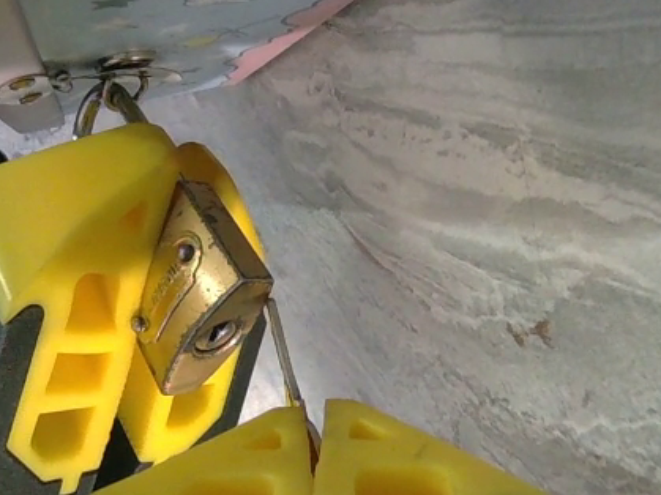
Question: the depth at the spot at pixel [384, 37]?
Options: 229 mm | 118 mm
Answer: 118 mm

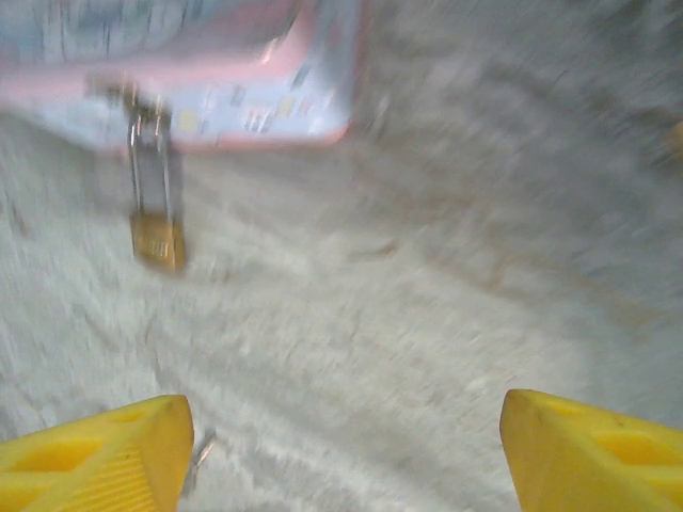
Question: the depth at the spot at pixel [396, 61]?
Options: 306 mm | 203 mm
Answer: 203 mm

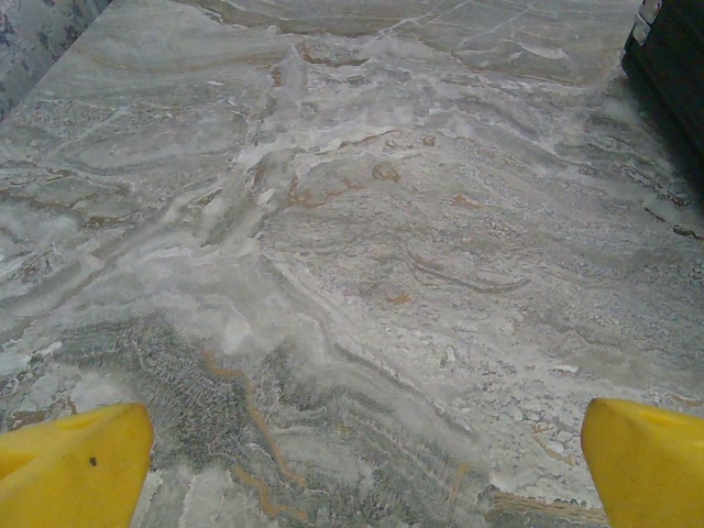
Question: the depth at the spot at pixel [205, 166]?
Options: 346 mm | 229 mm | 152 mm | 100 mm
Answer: 229 mm

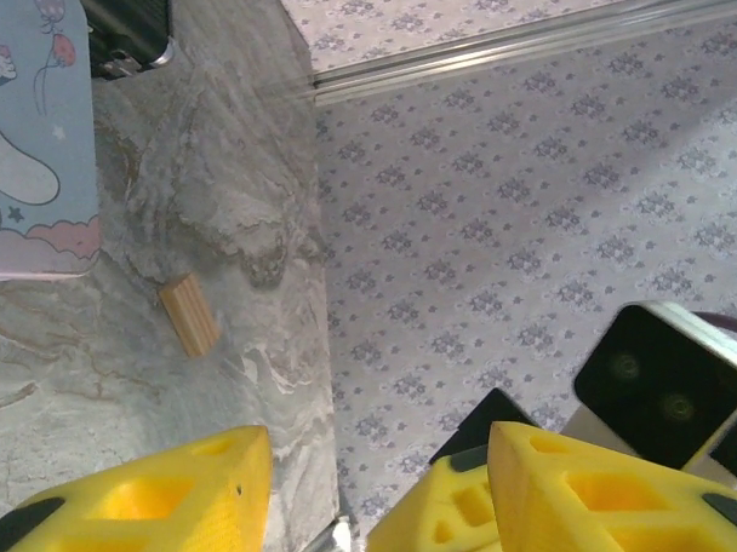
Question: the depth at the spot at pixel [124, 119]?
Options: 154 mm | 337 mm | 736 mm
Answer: 337 mm

